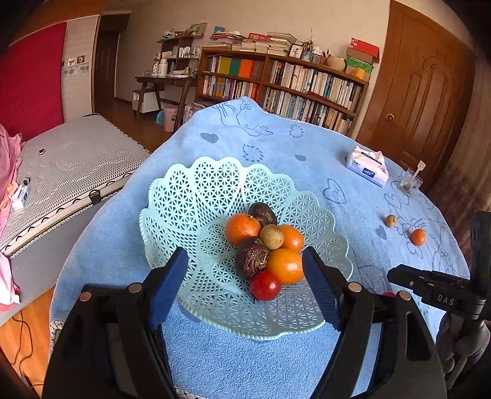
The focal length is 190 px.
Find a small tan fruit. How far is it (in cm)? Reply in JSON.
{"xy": [272, 236], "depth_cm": 18.2}
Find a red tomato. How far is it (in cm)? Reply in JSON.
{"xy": [264, 284], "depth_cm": 15.4}
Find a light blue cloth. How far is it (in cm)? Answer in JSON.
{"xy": [288, 147], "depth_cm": 46.0}
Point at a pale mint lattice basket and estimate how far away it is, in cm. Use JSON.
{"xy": [191, 204], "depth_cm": 21.4}
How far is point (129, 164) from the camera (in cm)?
89.7
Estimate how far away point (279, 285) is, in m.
0.159
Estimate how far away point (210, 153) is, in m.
0.289
